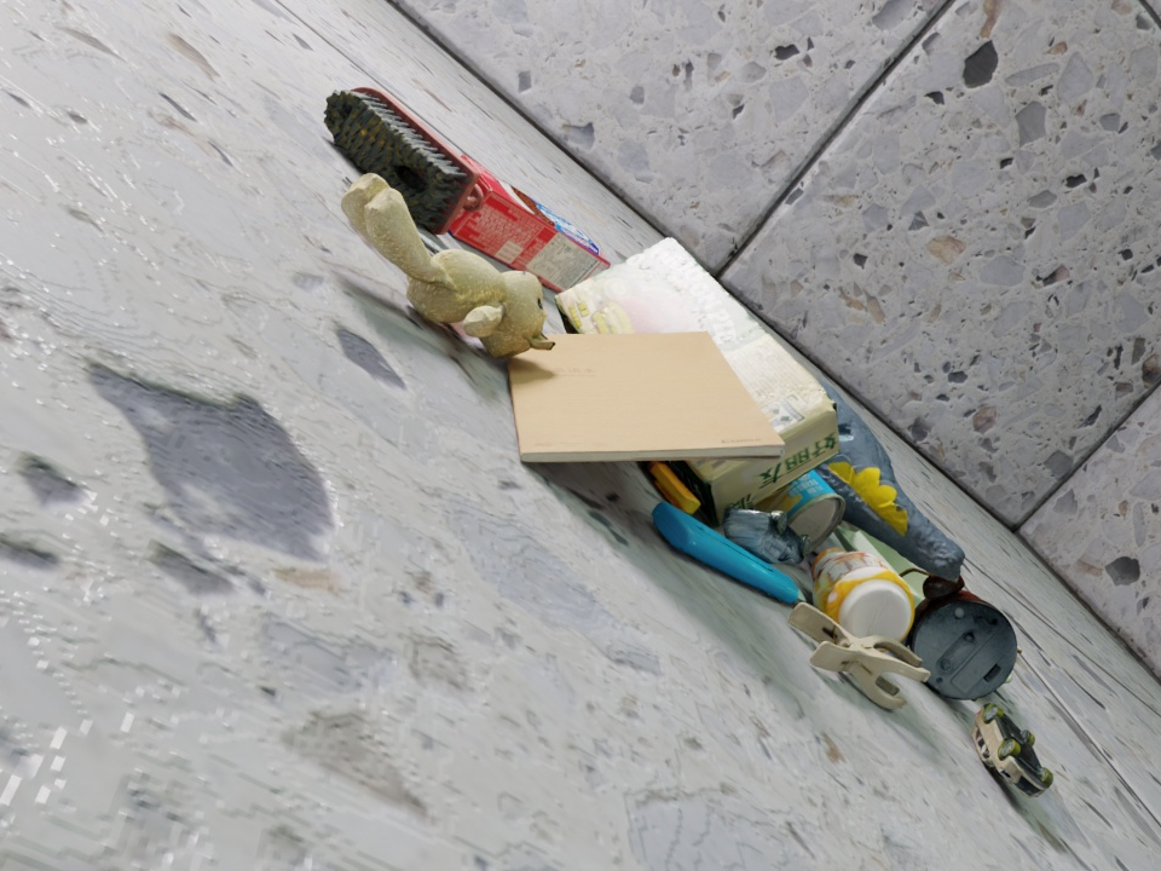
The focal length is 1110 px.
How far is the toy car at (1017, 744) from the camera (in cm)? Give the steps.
Edges: (974, 719), (1051, 785)
Real size ≈ 7.4 cm
Size in the image = √((1051 - 974)² + (785 - 719)²) = 101 px
Distance from the camera = focal length · real size / size in the image = 1110 · 7.4 / 101 = 81.3 cm
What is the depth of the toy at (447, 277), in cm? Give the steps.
Edges: (341, 206), (554, 344)
Real size ≈ 15.7 cm
Size in the image = √((554 - 341)² + (344 - 206)²) = 254 px
Distance from the camera = focal length · real size / size in the image = 1110 · 15.7 / 254 = 68.6 cm
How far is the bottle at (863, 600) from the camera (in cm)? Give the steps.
Edges: (813, 596), (912, 596)
Real size ≈ 7.1 cm
Size in the image = 912 - 813 = 99 px
Distance from the camera = focal length · real size / size in the image = 1110 · 7.1 / 99 = 79.6 cm
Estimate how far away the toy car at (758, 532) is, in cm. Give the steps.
Edges: (726, 513), (805, 552)
Real size ≈ 6.2 cm
Size in the image = √((805 - 726)² + (552 - 513)²) = 88 px
Distance from the camera = focal length · real size / size in the image = 1110 · 6.2 / 88 = 78.2 cm
